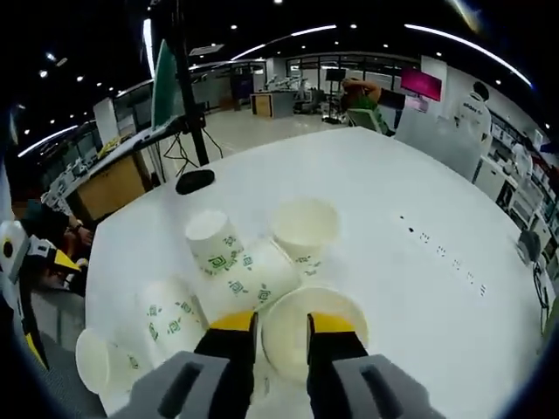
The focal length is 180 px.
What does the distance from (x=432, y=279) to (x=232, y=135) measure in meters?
3.709

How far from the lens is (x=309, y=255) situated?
0.566ft

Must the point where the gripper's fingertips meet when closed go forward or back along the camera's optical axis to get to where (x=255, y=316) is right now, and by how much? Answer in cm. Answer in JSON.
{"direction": "back", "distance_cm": 2.8}

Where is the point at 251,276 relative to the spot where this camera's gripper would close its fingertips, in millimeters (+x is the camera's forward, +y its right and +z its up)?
(36, -38, 8)

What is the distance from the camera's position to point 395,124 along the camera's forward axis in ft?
9.461

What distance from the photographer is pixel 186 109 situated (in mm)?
432

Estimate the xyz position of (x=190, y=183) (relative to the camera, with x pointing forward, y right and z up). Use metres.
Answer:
(0.389, -0.210, 0.095)

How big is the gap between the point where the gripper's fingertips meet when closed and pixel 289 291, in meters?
0.052

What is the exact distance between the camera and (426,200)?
1.130 ft

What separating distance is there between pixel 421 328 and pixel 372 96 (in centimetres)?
174.6

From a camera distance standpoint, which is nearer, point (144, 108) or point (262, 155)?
point (262, 155)

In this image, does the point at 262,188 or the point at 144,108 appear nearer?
the point at 262,188

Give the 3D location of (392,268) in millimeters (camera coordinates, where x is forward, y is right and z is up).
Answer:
(226, 162, -64)

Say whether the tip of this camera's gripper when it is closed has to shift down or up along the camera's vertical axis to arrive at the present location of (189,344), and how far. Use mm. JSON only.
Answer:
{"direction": "down", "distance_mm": 49}

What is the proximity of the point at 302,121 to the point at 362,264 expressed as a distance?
4403 mm

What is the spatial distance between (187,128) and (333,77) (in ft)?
13.434

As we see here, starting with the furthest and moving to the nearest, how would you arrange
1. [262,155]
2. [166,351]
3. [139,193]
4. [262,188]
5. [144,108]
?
1. [144,108]
2. [139,193]
3. [262,155]
4. [262,188]
5. [166,351]

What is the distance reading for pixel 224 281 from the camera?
163 mm

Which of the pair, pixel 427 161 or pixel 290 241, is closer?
pixel 290 241

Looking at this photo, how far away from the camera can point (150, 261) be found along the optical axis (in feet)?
0.820

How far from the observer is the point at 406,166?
480mm

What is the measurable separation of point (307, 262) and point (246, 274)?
0.196ft

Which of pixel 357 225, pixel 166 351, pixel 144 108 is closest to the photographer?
pixel 166 351

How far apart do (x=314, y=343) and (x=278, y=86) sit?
535.5 centimetres

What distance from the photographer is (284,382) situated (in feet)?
0.431

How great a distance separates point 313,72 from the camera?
3870 millimetres

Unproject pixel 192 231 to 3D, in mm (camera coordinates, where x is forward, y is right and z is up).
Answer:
(177, -91, -8)
